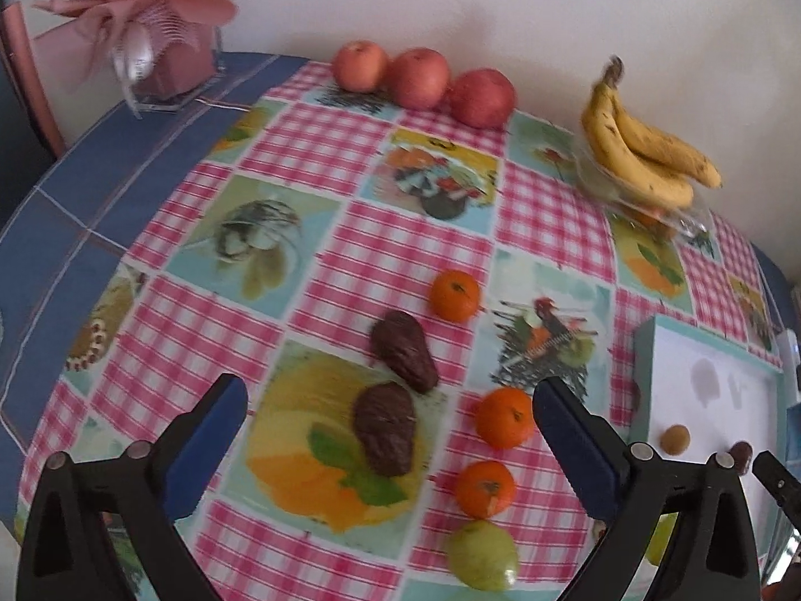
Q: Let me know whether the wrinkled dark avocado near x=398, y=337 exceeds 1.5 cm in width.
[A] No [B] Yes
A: B
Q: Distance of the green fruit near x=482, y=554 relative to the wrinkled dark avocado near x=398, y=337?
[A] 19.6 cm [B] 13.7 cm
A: B
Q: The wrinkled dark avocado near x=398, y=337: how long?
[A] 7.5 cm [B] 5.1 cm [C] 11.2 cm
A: B
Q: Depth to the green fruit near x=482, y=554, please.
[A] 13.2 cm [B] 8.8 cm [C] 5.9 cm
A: A
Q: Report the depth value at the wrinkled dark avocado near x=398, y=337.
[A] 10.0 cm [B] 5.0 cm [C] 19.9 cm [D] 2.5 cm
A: C
